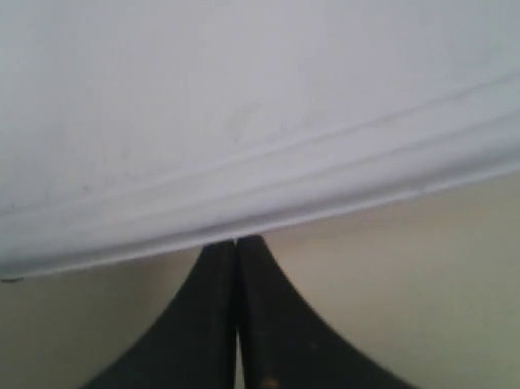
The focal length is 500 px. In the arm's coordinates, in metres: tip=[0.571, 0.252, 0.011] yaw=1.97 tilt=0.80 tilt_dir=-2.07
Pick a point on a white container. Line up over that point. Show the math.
White container: at (187, 77)
Where the gripper would land: (312, 271)
Error right in the picture ≈ -0.038 m
Error up in the picture ≈ 0.066 m
Picture right, in the arm's axes = (cos(yaw), sin(yaw)) = (cos(1.97), sin(1.97)) = (-0.389, 0.921)
Picture up, in the arm's axes = (-sin(yaw), cos(yaw)) = (-0.921, -0.389)
Move = error right * picture right + error up * picture up = -0.038 * (-0.389, 0.921) + 0.066 * (-0.921, -0.389) = (-0.046, -0.061) m
Goal = tip + move = (0.571, 0.252) + (-0.046, -0.061) = (0.525, 0.191) m
Distance to move = sqrt((-0.046)^2 + (-0.061)^2) = 0.076 m
Lined up already (within 0.02 m)? 0.076 >= 0.02, so no
